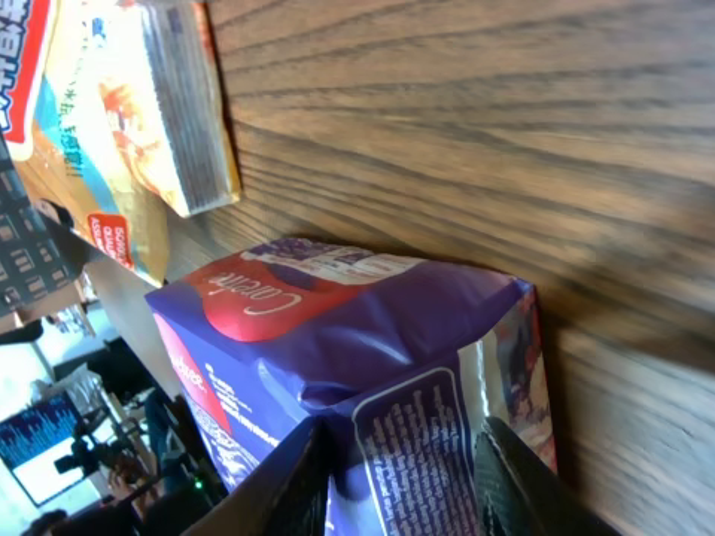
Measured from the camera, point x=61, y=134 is 21.3 cm away.
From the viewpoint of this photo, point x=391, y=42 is 10.6 cm away.
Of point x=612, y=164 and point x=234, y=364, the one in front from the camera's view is point x=612, y=164.
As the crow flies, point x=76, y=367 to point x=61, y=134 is 293.1 cm.
